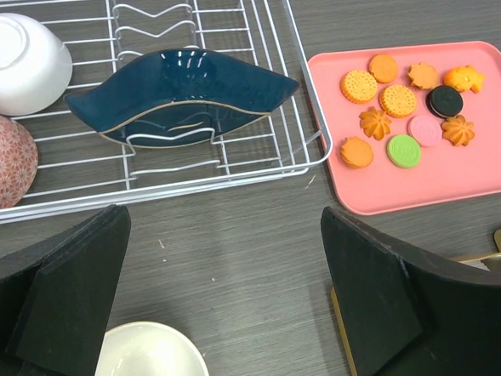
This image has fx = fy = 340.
For the pink tray at <461, 172> to be kept by the crop, which half of the frame should be trimmed off, left or right? Return JSON.
Answer:
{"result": "left"}
Suppose a robot drags the pink tray at <461, 172> a little to the left. Relative to the image, is that toward the centre or away from the centre? Return JSON.
Answer:
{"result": "toward the centre"}
Suppose a sheet of paper hides the photo's right half. Would most of the white bowl at <14, 65> be hidden? Return JSON.
Answer:
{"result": "no"}
